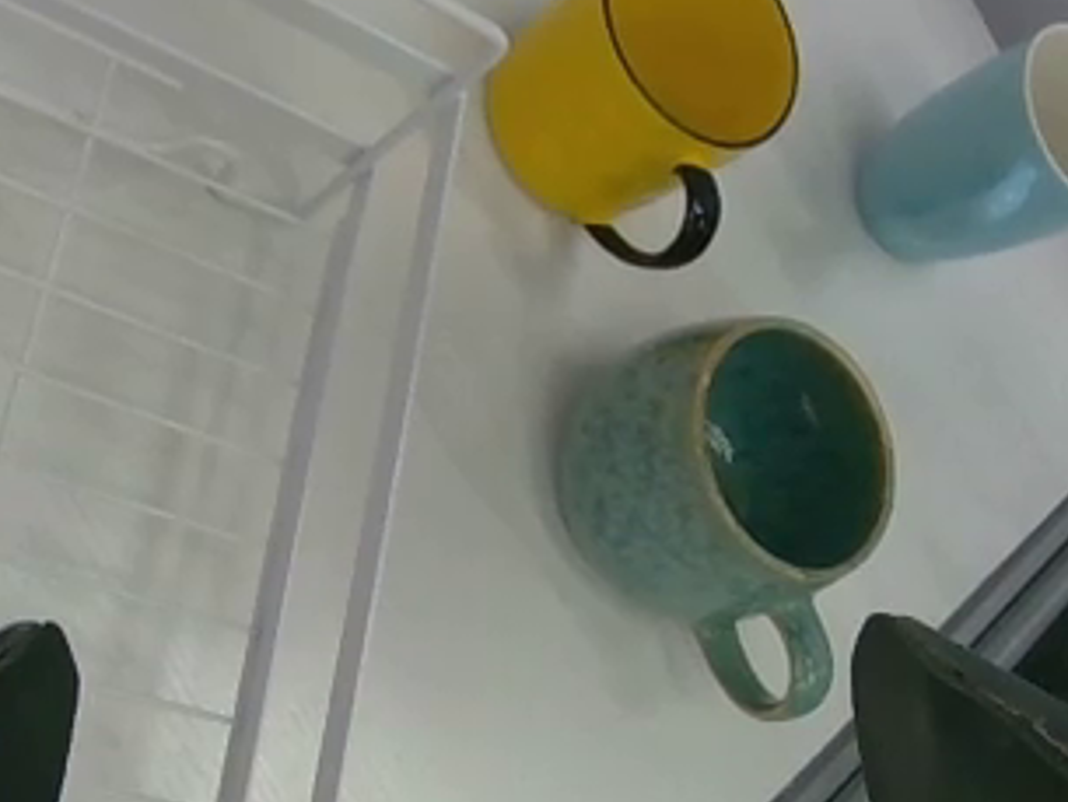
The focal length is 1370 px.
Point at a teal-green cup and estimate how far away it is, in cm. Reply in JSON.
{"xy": [698, 443], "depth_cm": 44.1}
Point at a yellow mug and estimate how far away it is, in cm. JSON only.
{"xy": [698, 89], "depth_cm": 53.4}
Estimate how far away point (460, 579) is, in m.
0.484
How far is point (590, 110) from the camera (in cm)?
48.0
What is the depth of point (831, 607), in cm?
57.5
